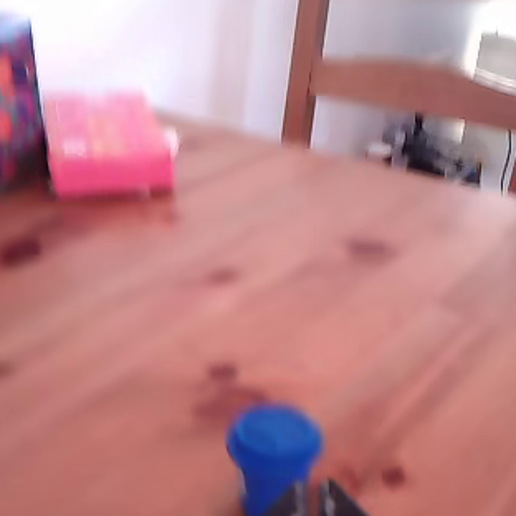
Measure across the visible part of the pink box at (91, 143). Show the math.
Physical size ≈ 9.0 cm
Edges: (48, 145), (169, 141)
Size in pixels = sqrt((169 - 48)^2 + (145 - 141)^2) = 121 px
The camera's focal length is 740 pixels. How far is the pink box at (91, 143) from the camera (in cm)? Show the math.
Depth = focal length * physical size / size in pixels = 740 * 9.0 / 121 = 55.0 cm
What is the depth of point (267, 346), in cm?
40.3
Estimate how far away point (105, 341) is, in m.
0.402
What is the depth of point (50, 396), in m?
0.359
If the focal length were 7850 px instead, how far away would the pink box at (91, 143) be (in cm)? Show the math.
Depth = focal length * physical size / size in pixels = 7850 * 9.0 / 121 = 583.9 cm
